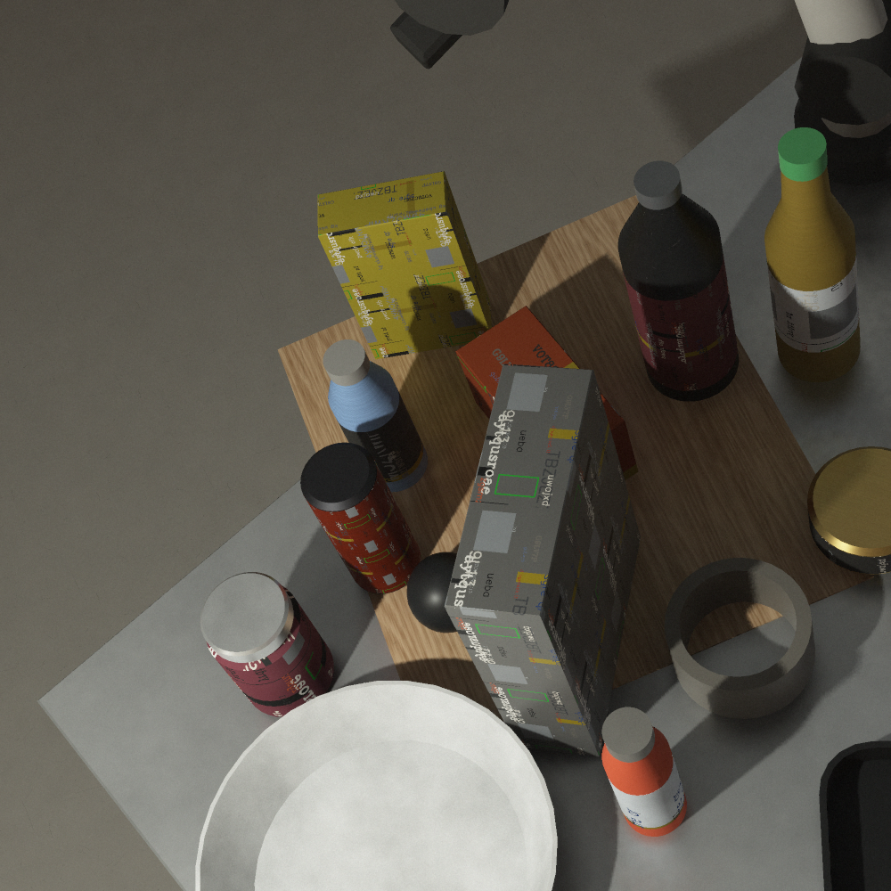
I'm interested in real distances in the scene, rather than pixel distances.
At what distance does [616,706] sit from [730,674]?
0.080m

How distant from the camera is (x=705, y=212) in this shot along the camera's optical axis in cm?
117.9

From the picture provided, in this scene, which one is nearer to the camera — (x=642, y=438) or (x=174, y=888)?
(x=642, y=438)

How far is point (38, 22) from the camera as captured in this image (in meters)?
2.911

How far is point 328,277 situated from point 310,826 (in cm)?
139.8

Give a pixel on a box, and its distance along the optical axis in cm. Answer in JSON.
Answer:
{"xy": [404, 265], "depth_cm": 128.1}

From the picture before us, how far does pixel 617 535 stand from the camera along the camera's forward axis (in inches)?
46.11

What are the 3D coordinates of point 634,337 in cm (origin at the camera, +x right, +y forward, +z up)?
(14.4, 133.9, 8.2)

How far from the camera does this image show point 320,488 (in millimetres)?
1171

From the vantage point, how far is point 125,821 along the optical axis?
213.2 centimetres

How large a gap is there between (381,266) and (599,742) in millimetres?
377

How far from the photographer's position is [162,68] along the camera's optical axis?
279.0cm

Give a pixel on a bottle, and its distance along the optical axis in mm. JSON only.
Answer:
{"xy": [678, 288], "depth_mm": 1178}

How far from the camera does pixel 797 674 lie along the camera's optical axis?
113.9 cm

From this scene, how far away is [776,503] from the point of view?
1.240 m

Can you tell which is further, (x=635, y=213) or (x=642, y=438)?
(x=642, y=438)

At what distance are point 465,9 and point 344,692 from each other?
0.457 metres

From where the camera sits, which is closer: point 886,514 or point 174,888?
point 886,514

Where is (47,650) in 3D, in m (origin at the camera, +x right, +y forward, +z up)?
(-0.517, 2.282, -0.267)
